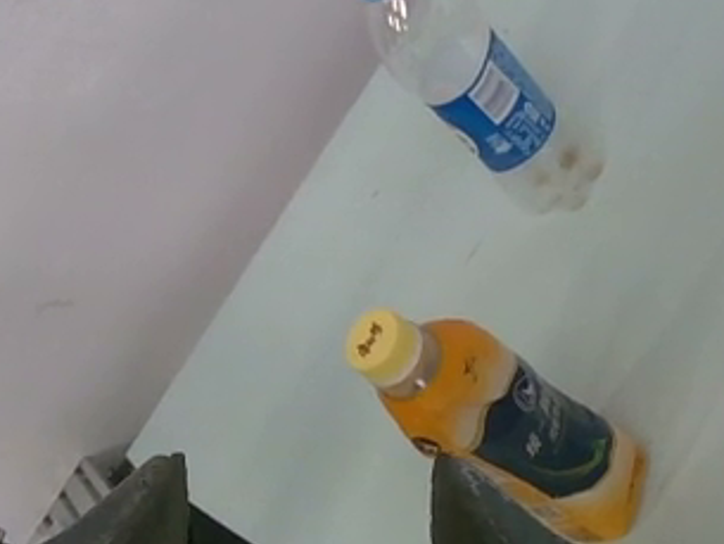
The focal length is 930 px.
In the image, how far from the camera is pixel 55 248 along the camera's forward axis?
83.5 centimetres

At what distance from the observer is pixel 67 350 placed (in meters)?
0.87

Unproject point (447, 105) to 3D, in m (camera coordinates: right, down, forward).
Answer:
(0.051, -0.099, 0.578)

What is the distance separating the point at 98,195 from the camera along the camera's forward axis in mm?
845

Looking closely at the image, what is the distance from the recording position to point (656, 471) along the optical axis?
52.3 centimetres

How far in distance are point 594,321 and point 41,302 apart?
505mm

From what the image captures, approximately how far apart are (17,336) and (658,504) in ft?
1.93

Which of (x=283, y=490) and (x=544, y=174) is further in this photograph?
(x=283, y=490)

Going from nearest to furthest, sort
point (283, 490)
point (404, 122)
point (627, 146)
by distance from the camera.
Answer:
point (627, 146), point (283, 490), point (404, 122)

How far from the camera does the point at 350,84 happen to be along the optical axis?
37.86 inches

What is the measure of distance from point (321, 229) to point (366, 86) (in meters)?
0.16

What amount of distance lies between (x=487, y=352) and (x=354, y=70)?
1.947ft

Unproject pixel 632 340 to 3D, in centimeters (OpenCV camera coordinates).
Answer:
(16.5, 4.3, 57.7)

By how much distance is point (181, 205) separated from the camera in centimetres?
89.6

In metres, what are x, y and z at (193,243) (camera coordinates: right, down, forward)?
(-0.166, -0.027, 0.914)

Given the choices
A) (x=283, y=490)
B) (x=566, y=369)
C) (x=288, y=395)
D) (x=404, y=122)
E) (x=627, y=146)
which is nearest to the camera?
(x=566, y=369)

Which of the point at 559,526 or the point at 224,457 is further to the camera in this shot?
the point at 224,457

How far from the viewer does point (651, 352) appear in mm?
563

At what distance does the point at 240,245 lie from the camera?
945 millimetres

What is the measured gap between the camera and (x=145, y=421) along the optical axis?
943 mm

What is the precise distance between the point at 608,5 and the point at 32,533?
2.361 feet

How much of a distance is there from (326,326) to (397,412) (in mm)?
360

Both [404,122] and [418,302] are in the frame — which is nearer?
[418,302]
